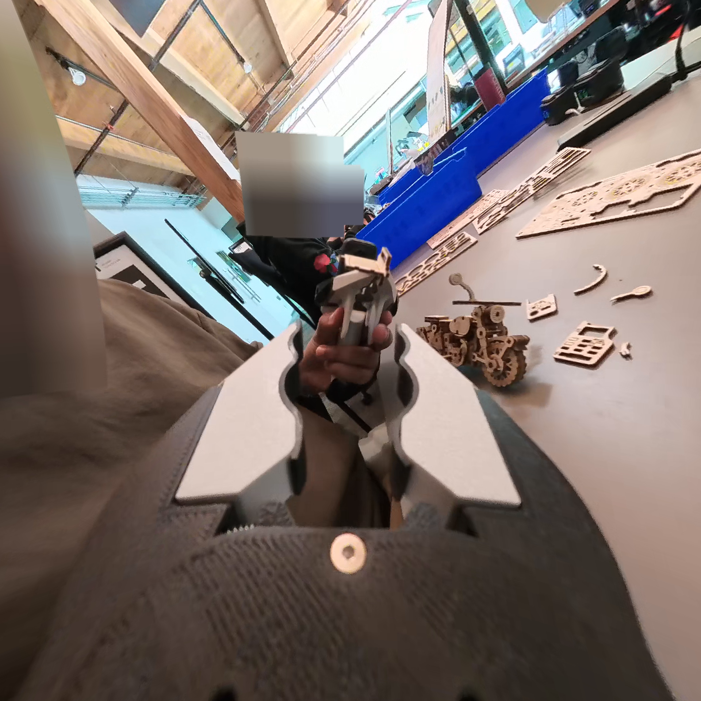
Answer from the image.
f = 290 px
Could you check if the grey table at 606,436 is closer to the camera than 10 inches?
Yes.
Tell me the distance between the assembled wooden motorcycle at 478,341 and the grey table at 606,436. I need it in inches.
4.1 inches.
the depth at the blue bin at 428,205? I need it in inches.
25.6 inches.
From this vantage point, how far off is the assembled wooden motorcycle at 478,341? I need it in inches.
9.4 inches.
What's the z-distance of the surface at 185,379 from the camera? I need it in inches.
12.0 inches.
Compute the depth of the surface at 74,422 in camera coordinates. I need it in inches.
8.5 inches.
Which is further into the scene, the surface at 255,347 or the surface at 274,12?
The surface at 274,12.
